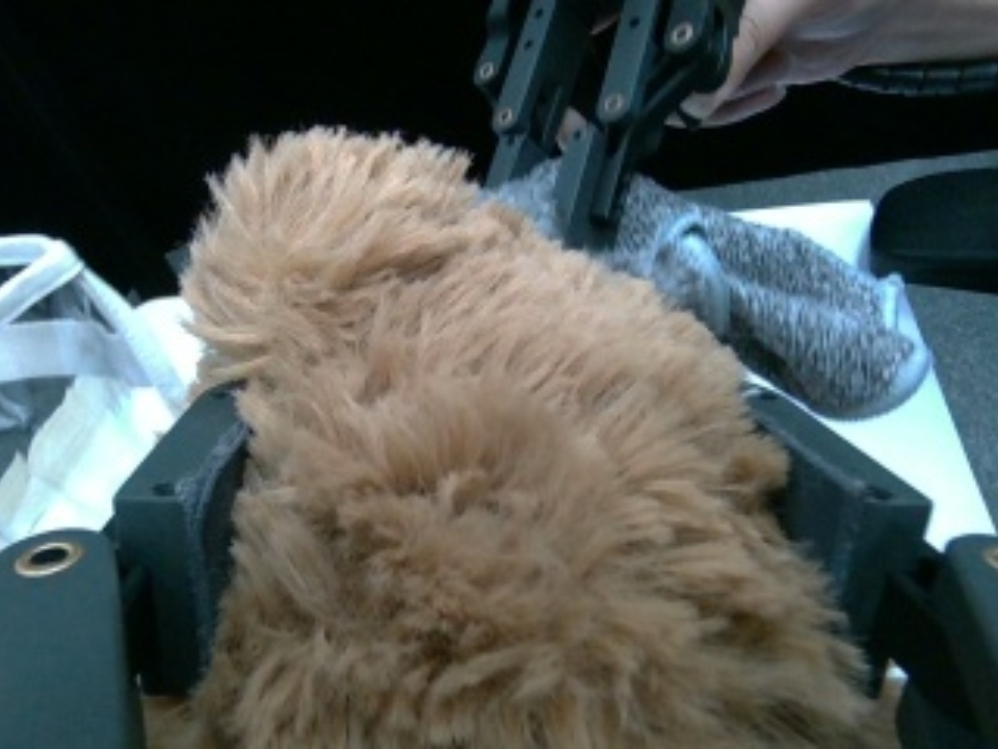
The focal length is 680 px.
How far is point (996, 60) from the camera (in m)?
0.211
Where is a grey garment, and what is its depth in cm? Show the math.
Location: (803, 313)
Endpoints: (621, 227), (922, 378)
Span in pixels = √((922 - 621)² + (378 - 227)²) = 337 px
True span ≈ 7.9 cm
Distance from the camera = focal length · true span / span in pixels = 680 · 7.9 / 337 = 15.9 cm
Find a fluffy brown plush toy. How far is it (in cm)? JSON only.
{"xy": [522, 582], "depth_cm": 6.6}
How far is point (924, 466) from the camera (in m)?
0.294
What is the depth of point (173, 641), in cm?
7.0
